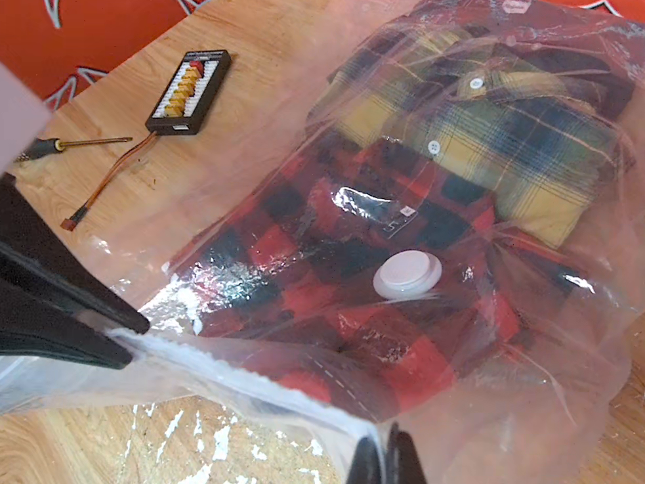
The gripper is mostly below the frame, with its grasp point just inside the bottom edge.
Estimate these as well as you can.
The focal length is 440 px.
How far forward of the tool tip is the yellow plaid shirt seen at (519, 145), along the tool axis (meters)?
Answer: 0.312 meters.
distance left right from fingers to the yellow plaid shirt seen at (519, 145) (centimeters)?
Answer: 11.4 centimeters to the right.
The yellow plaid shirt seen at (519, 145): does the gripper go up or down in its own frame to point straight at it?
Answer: Down.
